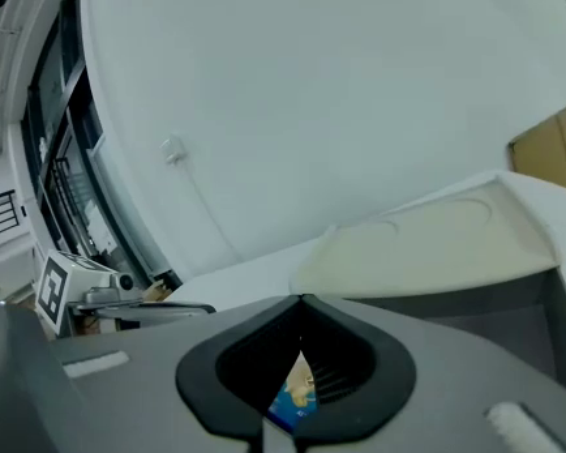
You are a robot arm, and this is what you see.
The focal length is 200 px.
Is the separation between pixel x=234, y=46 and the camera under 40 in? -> Yes.
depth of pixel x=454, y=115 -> About 15.5 in.
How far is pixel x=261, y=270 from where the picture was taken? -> Somewhere near 22.2 in.
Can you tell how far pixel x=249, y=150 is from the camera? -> 23.9 in or so.
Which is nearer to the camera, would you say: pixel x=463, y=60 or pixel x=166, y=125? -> Closer: pixel x=463, y=60
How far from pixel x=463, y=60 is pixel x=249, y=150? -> About 29.2 in, straight-line.
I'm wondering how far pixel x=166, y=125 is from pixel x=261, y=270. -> It's about 25.6 in.
